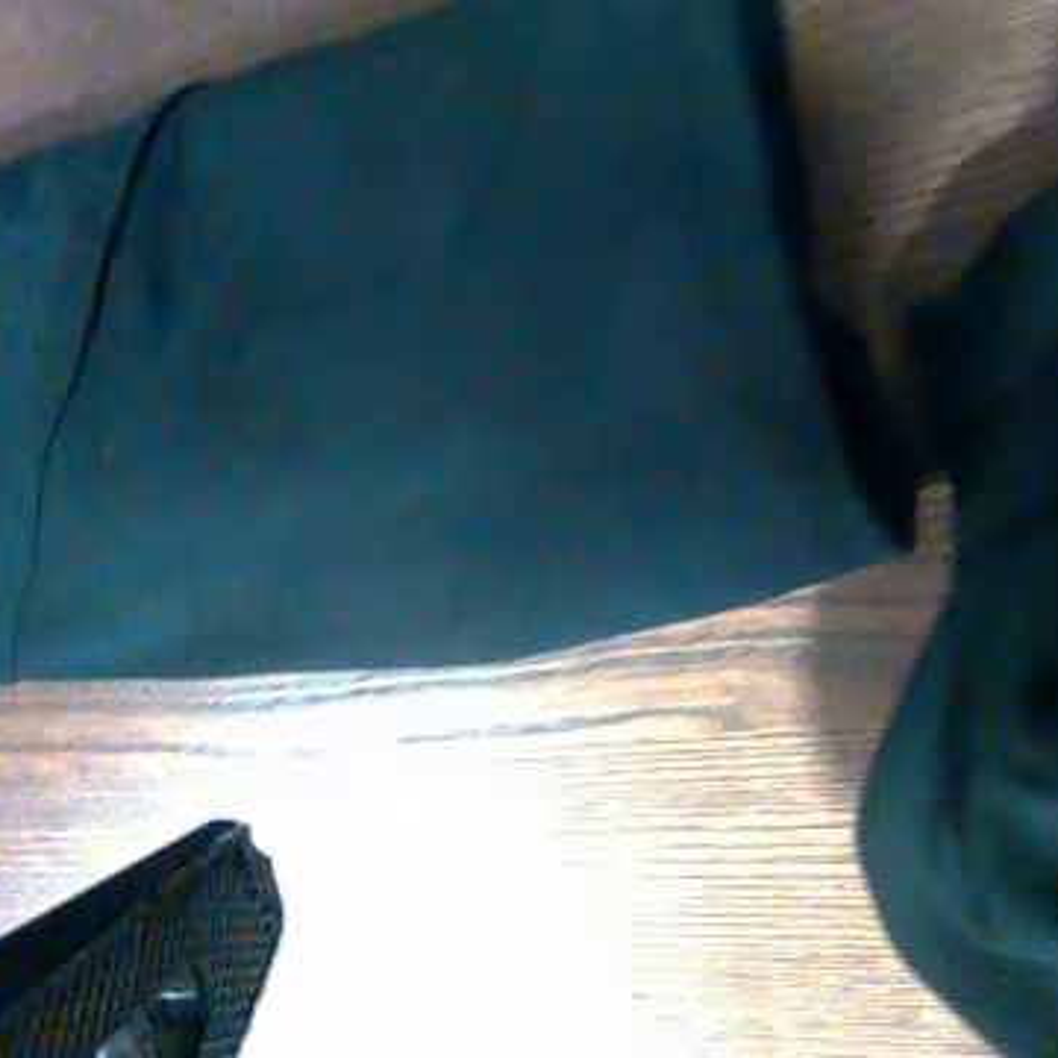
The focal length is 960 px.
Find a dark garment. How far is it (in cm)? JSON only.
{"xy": [336, 380], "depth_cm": 15.4}
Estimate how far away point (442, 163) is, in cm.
14.3
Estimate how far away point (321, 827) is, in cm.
19.4
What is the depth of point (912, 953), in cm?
13.5
